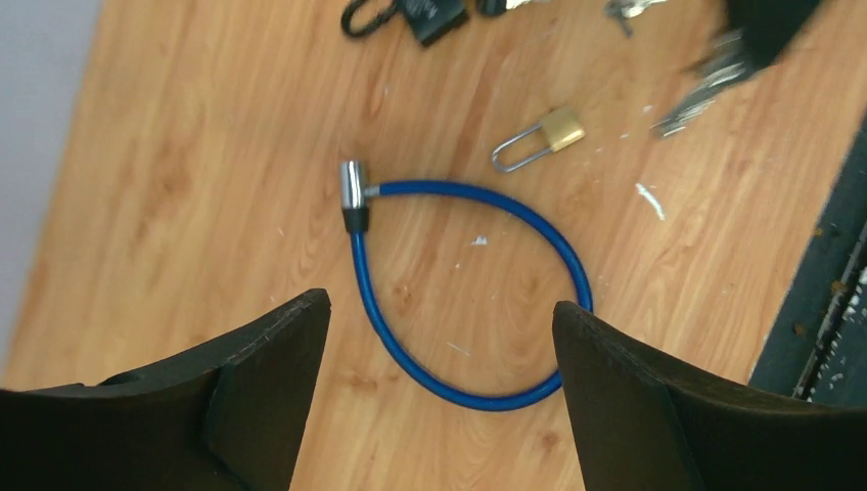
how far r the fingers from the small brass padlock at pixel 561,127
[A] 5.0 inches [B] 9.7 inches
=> [B]
